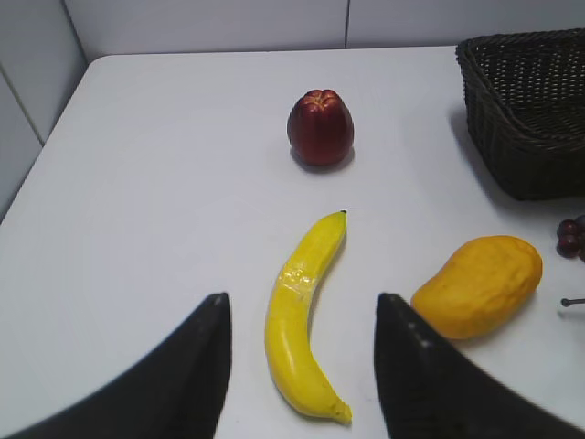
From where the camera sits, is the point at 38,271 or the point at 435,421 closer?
the point at 435,421

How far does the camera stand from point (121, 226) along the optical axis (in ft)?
1.466

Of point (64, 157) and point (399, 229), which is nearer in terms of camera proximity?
point (399, 229)

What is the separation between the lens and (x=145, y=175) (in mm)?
498

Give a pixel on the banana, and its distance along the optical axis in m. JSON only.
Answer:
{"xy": [303, 316], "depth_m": 0.348}

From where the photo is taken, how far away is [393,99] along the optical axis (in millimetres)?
593

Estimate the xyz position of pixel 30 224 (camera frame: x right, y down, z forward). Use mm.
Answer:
(-259, 20, 449)

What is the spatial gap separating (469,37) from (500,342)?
0.503 metres

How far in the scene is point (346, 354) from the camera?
353 mm

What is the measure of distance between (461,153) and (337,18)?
283mm

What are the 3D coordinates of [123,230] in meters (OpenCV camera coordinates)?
(-0.166, 0.025, 0.444)

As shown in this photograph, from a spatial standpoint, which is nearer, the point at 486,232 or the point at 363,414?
the point at 363,414

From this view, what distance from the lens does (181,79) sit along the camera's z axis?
630 mm

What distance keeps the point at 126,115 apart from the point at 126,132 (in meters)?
0.035

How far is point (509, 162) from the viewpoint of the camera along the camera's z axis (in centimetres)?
43.5

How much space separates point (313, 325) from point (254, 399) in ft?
0.242

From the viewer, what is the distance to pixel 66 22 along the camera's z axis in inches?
24.61

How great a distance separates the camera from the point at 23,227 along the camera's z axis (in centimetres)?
44.8
